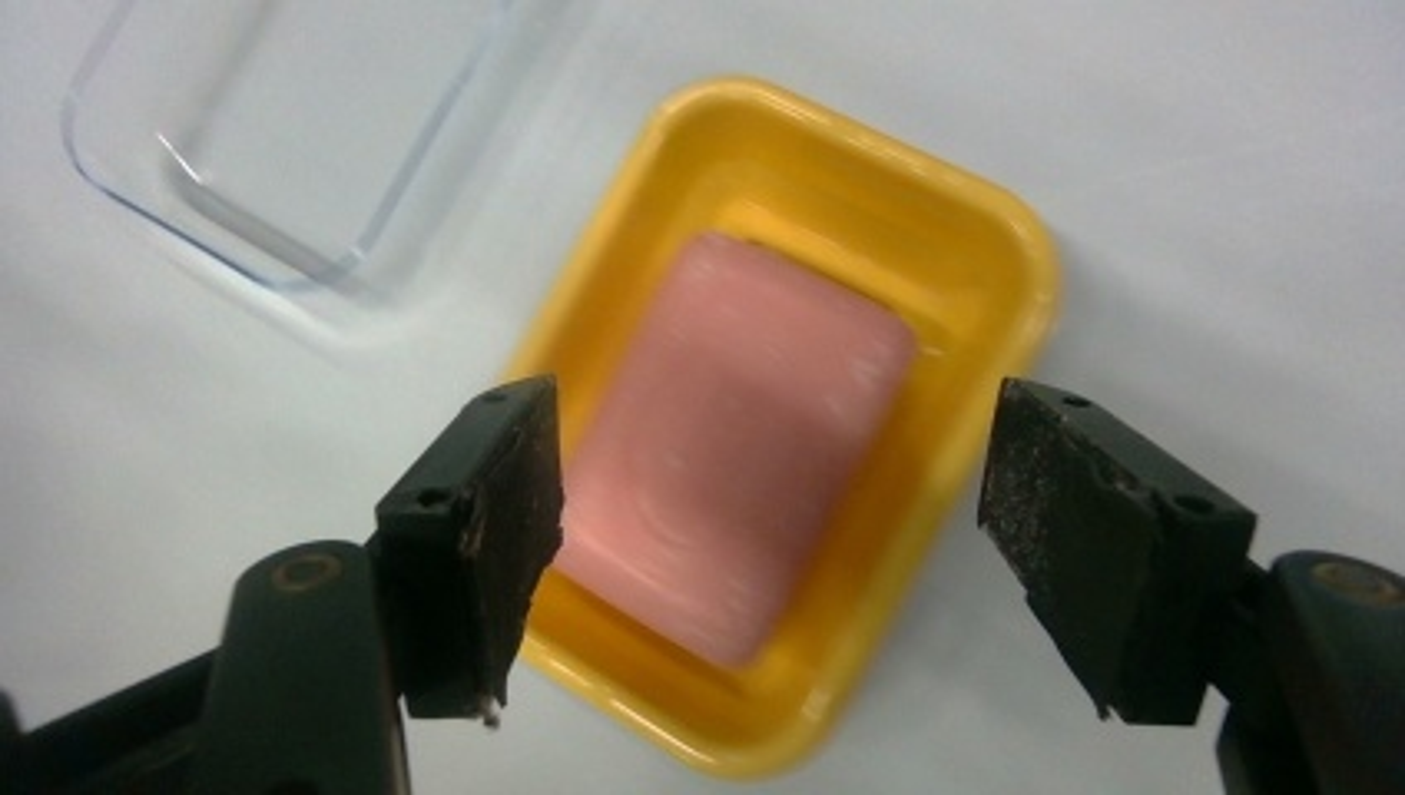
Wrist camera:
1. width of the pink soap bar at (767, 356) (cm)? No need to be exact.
5 cm
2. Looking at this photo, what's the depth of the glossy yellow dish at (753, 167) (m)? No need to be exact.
0.17 m
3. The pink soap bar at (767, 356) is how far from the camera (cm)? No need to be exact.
14 cm
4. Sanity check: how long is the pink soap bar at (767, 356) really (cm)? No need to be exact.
8 cm
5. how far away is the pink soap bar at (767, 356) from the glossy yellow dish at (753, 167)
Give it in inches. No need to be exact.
2 in
